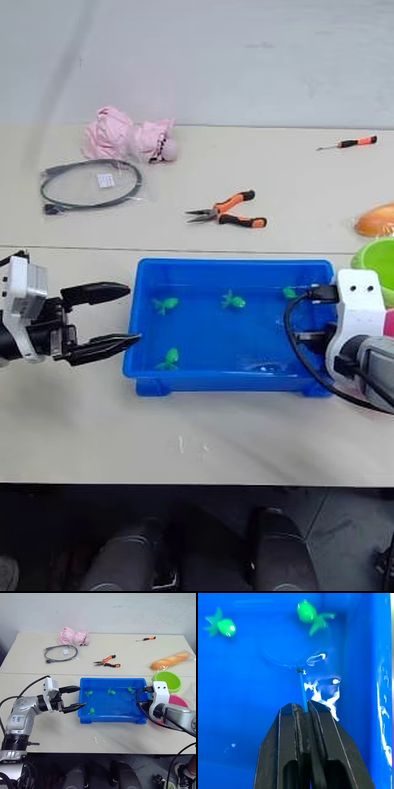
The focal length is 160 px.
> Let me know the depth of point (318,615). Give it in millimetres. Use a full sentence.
The camera's distance to point (318,615) comes out to 157 millimetres.
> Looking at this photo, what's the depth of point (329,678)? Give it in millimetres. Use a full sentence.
Along the camera's viewing axis, point (329,678) is 146 millimetres out.
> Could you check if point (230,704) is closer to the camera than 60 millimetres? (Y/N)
N
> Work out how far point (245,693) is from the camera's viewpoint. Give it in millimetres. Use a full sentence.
Point (245,693) sits 153 millimetres from the camera.
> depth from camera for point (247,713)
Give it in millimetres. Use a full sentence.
Point (247,713) lies at roughly 149 millimetres from the camera.
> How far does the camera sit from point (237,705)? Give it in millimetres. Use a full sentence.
The camera sees point (237,705) at a depth of 152 millimetres.
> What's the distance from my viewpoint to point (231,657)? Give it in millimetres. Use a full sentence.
The camera's distance to point (231,657) comes out to 162 millimetres.
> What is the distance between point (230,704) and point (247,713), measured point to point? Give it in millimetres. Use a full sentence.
The distance separating point (230,704) and point (247,713) is roughly 20 millimetres.
